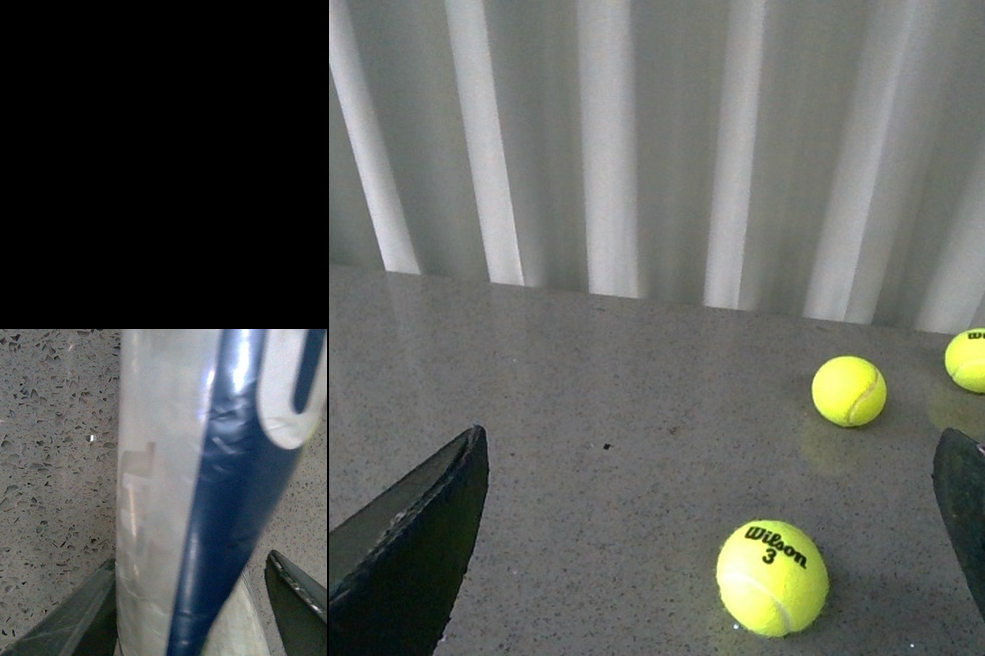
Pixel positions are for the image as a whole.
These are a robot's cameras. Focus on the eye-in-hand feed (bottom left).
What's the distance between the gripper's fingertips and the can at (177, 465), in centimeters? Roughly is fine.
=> 4 cm
